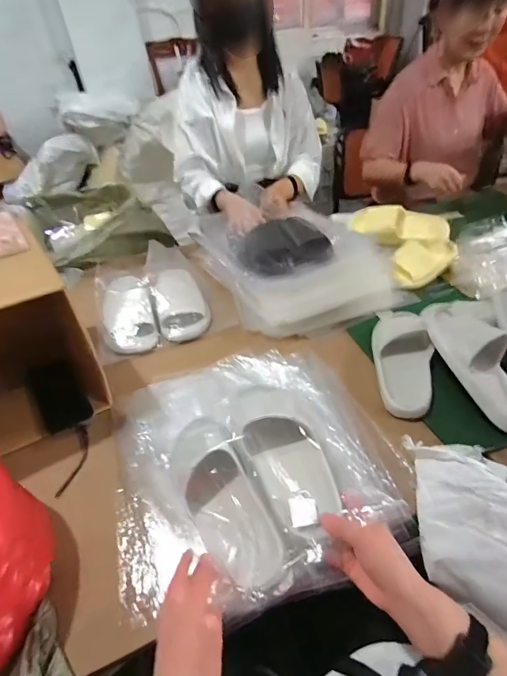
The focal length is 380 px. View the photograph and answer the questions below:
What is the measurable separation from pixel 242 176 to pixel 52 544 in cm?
116.8

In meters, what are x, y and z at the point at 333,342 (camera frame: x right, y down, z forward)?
(0.175, 0.012, 0.813)

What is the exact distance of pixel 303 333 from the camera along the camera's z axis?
825mm

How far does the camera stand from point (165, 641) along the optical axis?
31.3 centimetres

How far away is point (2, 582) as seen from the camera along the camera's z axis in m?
0.406

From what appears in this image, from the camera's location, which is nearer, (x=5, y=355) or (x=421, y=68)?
(x=5, y=355)

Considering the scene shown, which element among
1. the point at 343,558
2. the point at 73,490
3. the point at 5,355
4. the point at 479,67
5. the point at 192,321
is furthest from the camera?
the point at 479,67

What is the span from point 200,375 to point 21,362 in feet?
1.053

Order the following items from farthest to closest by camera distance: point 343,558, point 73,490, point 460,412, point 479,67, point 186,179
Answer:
point 479,67
point 186,179
point 460,412
point 73,490
point 343,558

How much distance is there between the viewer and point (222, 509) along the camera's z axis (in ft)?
1.519

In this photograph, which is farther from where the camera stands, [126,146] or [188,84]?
[126,146]

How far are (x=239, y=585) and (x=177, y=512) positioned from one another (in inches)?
5.91

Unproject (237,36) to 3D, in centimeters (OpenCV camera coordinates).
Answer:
(-4.0, -84.4, 119.8)

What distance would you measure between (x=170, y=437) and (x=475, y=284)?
791 millimetres

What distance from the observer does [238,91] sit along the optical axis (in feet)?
4.037

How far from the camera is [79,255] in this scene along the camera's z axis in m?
1.138

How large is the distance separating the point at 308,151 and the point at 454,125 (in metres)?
0.540

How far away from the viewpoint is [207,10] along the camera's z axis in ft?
3.754

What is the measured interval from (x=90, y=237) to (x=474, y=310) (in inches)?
41.56

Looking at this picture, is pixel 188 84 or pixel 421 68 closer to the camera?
pixel 188 84

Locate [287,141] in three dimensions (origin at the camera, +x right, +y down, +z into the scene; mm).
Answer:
(120, -646, 1350)

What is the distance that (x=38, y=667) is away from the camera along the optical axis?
380 mm

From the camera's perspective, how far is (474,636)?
0.325m
